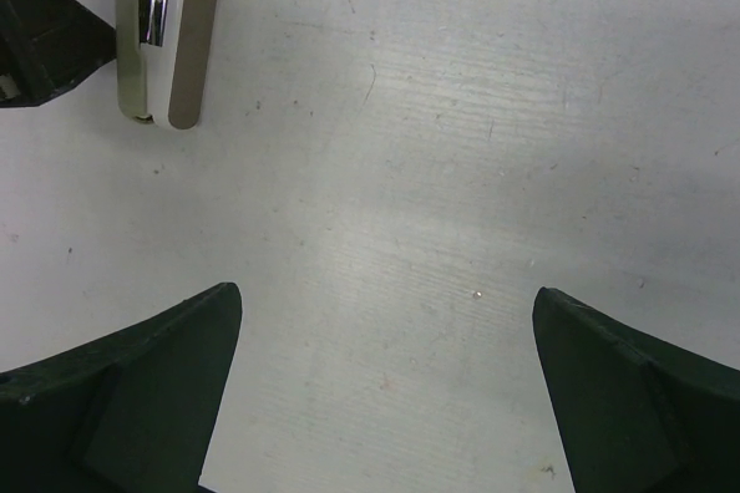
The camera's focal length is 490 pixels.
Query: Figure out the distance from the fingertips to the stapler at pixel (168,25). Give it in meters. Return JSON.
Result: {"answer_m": 0.207}
